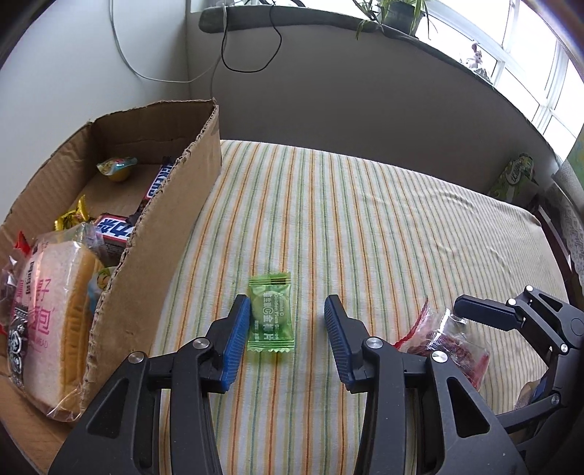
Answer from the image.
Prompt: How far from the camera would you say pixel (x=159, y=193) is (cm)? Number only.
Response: 8.3

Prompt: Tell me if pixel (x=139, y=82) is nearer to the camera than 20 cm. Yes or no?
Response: No

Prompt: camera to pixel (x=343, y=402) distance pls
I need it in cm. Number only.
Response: 9.6

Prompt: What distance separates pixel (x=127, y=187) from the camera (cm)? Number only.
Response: 16.3

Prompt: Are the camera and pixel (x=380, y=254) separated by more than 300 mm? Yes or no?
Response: No

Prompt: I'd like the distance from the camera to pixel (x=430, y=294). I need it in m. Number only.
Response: 0.139

